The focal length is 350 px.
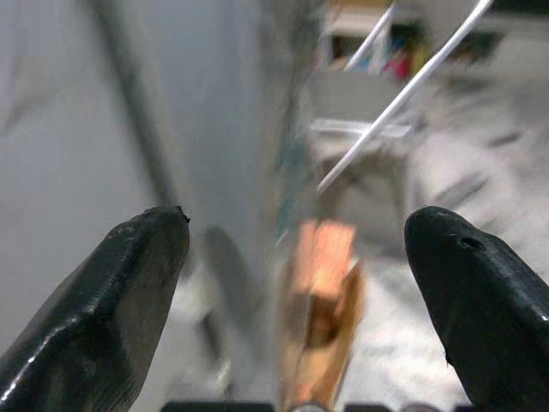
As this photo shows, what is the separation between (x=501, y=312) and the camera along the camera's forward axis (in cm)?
6.3

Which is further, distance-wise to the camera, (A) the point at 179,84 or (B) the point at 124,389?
(A) the point at 179,84

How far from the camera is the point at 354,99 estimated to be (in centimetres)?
90.8

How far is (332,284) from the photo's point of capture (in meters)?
0.764

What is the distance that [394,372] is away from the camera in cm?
80.7

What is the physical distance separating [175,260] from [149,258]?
0.020m

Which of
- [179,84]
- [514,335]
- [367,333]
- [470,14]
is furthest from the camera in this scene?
[367,333]

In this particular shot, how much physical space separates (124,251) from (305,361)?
832 millimetres

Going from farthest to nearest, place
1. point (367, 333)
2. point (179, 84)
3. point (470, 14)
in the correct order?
point (367, 333) > point (470, 14) > point (179, 84)

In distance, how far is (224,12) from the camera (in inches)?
3.39

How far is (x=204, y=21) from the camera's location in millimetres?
87

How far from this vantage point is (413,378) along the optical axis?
31.43 inches

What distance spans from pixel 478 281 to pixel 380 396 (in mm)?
837

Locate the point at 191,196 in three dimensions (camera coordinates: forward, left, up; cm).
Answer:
(12.0, 3.0, 0.3)

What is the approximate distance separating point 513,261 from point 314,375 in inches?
32.14

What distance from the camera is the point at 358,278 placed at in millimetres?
936

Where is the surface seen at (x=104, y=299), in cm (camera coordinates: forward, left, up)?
(6.0, 3.0, -1.7)

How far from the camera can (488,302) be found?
6.6cm

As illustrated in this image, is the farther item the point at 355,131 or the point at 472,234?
the point at 355,131

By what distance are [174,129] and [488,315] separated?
0.094 meters

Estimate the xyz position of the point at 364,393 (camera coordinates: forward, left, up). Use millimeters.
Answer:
(776, -196, -422)

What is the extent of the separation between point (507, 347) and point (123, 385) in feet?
0.236

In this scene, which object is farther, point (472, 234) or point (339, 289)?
point (339, 289)
